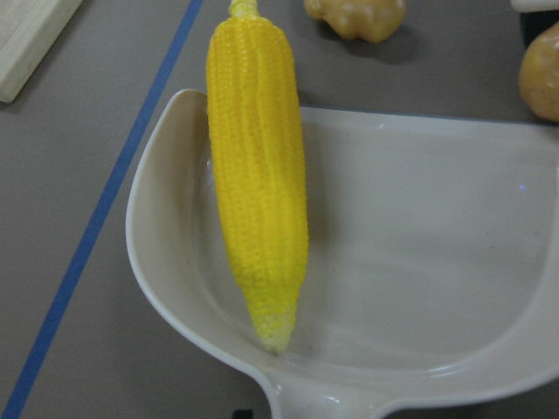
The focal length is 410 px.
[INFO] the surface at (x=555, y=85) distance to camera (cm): 20.6
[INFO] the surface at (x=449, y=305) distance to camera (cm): 20.2
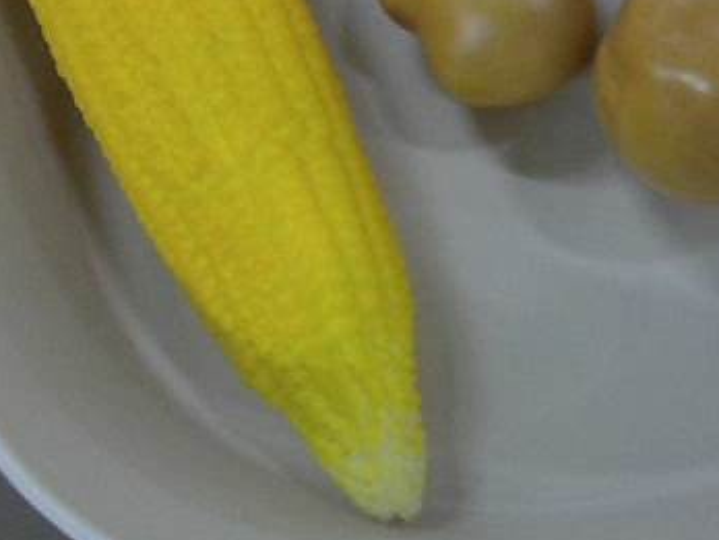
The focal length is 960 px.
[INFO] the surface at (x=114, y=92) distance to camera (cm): 19.3
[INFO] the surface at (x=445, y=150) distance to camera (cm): 21.4
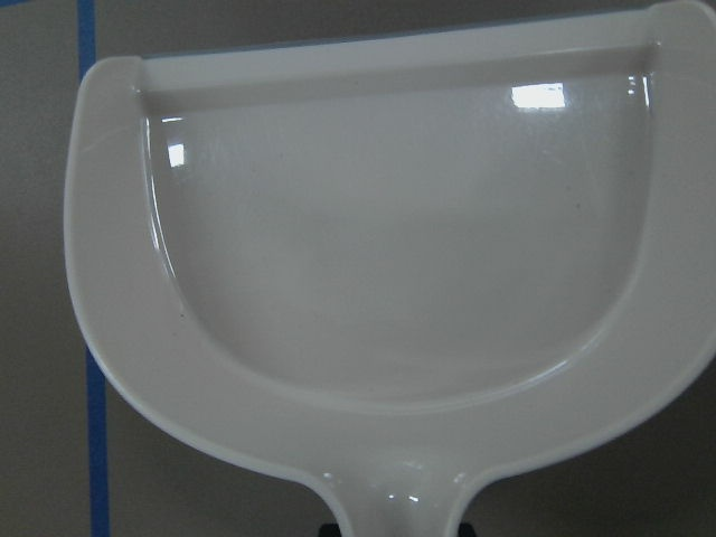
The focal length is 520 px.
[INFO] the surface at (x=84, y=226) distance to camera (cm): 21.6
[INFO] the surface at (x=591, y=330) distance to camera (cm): 21.3
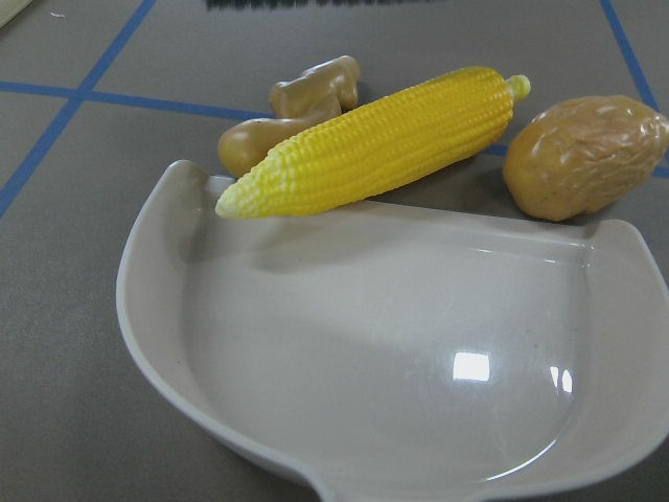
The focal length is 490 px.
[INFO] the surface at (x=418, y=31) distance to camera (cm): 39.2
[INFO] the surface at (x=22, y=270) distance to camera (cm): 24.0
